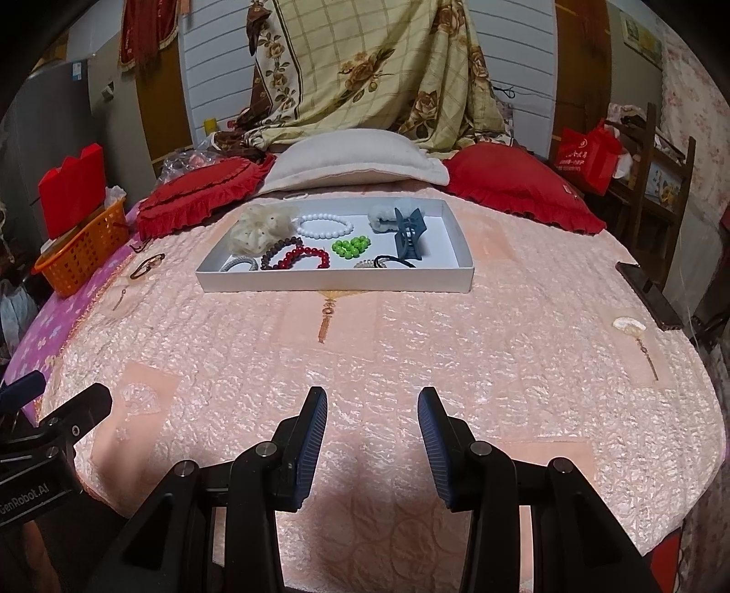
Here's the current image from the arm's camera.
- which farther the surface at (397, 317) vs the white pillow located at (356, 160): The white pillow located at (356, 160).
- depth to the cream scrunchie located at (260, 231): 366 mm.
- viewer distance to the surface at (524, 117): 870 mm.
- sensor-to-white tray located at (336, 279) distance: 297 mm.
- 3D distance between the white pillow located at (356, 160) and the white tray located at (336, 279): 341 mm.
